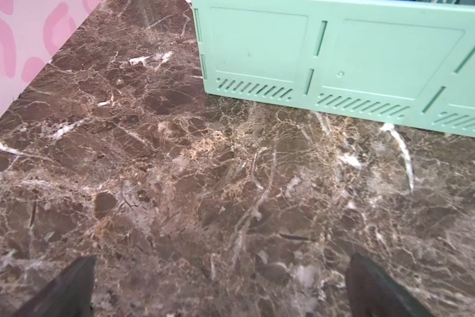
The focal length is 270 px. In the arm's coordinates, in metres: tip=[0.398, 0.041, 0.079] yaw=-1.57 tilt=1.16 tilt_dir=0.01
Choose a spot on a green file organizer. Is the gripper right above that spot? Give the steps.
Green file organizer: pixel (453, 63)
Going straight down, the gripper lands at: (223, 300)
Gap right in the picture: about 0.135 m
Gap up in the picture: about 0.100 m
Picture right, in the arm's axes = (cos(yaw), sin(yaw)) = (cos(-1.57), sin(-1.57)) = (0.001, -1.000)
Picture up, in the arm's axes = (-sin(yaw), cos(yaw)) = (1.000, 0.001)
Move = gap right * picture right + gap up * picture up = 0.135 * (0.001, -1.000) + 0.100 * (1.000, 0.001) = (0.100, -0.135) m
Target = tip + move = (0.398, 0.041) + (0.100, -0.135) = (0.498, -0.094) m
Length of the move = sqrt(0.100^2 + (-0.135)^2) = 0.168 m
Lined up (within 0.02 m)? 0.168 >= 0.02, so no
